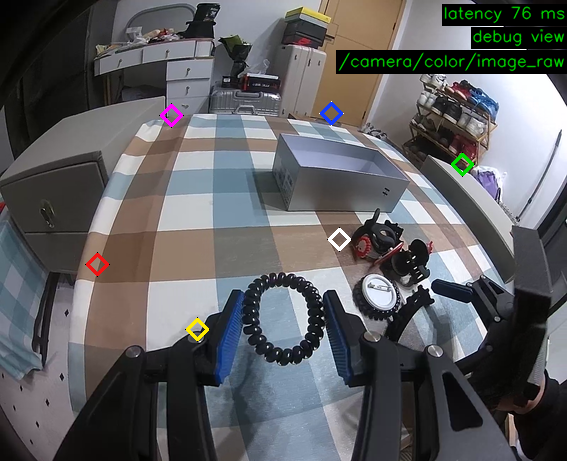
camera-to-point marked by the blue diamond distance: 2.079 metres
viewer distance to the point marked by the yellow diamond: 0.152 metres
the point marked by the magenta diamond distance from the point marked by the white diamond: 1.706 metres
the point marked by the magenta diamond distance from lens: 1.306 metres
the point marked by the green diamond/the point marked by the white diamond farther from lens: the point marked by the green diamond
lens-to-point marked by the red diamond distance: 0.160 metres
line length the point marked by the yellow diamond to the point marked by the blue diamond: 2.512 metres
